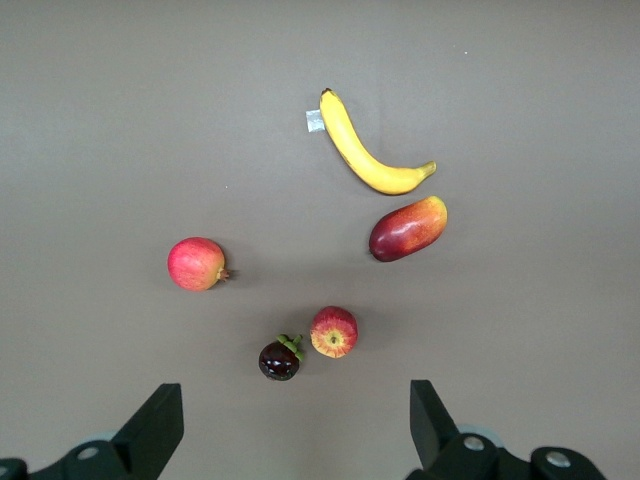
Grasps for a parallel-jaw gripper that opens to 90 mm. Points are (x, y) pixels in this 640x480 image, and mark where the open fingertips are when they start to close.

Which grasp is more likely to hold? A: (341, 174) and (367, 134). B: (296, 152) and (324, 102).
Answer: A

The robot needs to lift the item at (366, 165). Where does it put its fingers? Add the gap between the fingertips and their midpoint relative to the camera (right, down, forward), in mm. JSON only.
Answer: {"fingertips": [[349, 179], [371, 145]], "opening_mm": 57, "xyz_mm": [53, -116, 552]}

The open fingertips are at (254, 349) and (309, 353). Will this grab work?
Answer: Yes

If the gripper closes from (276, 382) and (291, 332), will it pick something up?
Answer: Yes

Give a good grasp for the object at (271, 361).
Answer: [[255, 349], [307, 364]]

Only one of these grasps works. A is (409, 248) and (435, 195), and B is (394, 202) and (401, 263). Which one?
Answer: B

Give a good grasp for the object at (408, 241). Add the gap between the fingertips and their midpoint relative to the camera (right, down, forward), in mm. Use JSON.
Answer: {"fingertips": [[394, 202], [418, 254]], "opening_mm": 82, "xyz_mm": [118, -22, 548]}

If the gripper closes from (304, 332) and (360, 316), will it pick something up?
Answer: Yes

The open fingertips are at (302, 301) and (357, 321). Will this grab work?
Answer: No

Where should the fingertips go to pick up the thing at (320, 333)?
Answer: [[304, 328], [363, 329]]

